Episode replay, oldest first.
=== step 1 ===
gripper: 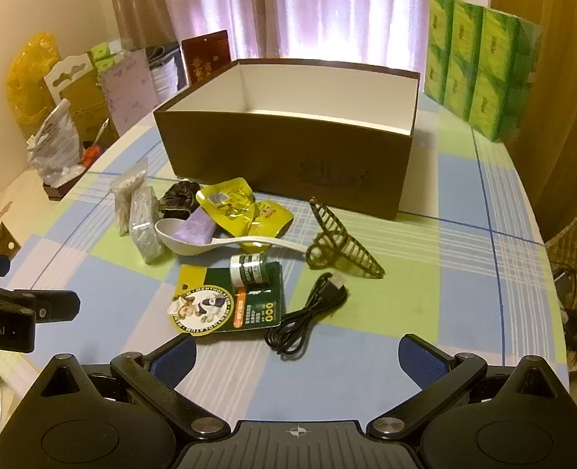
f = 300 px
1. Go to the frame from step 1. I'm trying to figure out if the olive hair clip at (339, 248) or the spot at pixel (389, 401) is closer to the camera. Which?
The spot at pixel (389, 401)
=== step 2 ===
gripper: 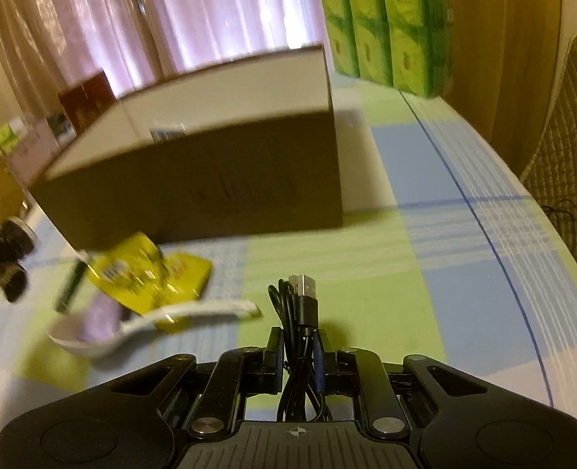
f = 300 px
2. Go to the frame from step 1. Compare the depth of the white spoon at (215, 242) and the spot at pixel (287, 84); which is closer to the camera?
The white spoon at (215, 242)
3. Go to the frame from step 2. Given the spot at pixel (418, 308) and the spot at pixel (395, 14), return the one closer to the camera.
The spot at pixel (418, 308)
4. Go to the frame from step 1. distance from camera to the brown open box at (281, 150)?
35.2cm
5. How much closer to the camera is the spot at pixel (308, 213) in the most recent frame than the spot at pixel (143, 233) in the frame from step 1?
5.2cm
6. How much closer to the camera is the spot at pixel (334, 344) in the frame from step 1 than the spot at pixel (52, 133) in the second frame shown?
82.0cm
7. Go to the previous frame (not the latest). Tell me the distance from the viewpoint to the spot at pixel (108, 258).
35.9cm
